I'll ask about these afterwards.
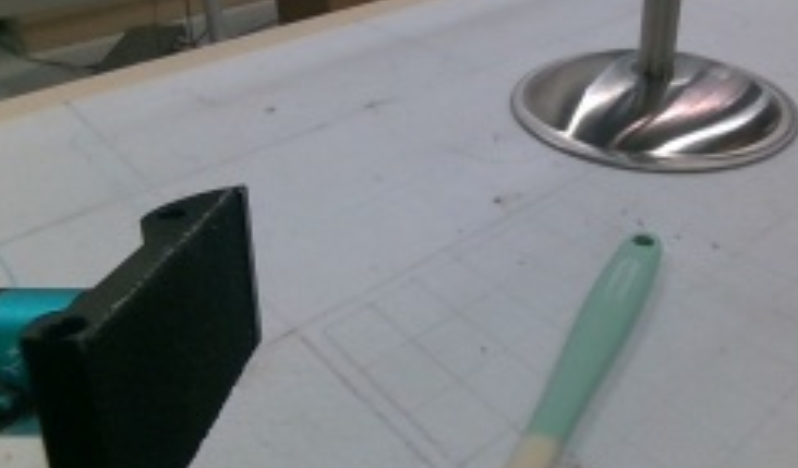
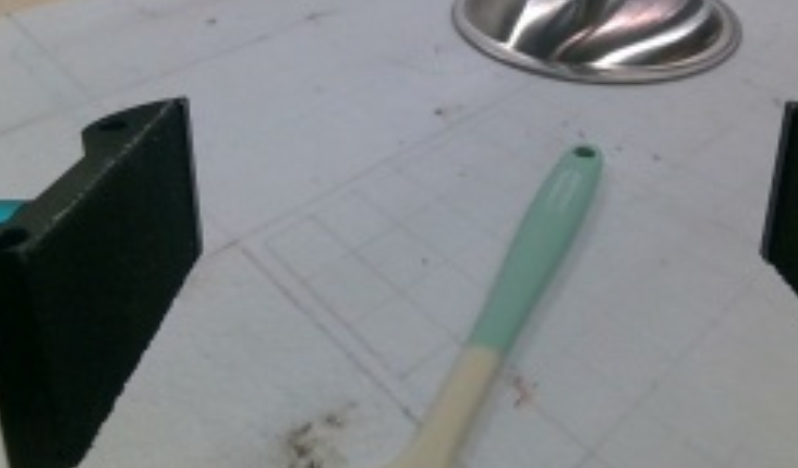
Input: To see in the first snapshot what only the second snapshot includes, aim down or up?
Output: down
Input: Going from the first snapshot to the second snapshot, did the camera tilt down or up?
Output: down
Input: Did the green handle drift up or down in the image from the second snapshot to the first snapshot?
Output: down
